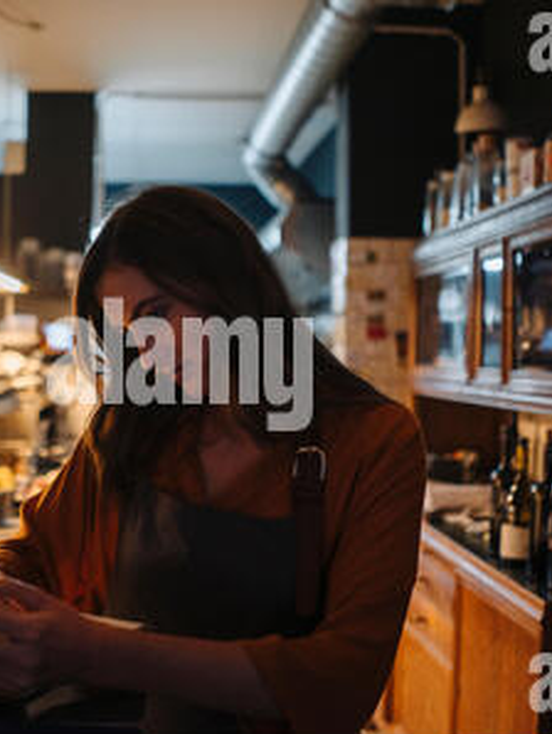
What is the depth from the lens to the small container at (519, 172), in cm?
280.1
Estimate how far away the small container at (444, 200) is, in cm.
351.2
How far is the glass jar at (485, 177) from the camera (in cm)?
311.5
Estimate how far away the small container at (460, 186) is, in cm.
330.6
